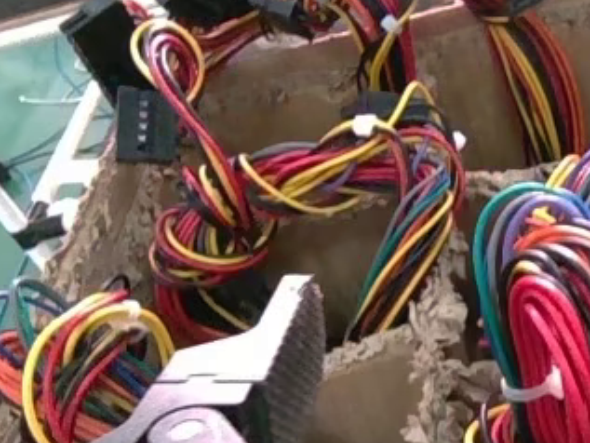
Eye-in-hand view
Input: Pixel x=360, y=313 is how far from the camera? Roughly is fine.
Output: Roughly 24 cm from the viewpoint.
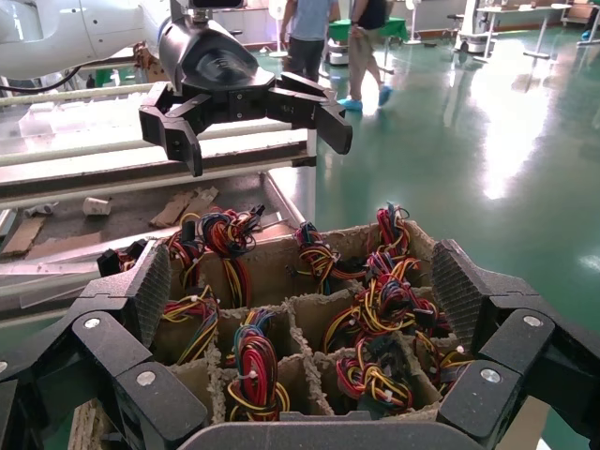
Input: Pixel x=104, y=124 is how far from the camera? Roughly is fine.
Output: Roughly 139 cm from the viewpoint.
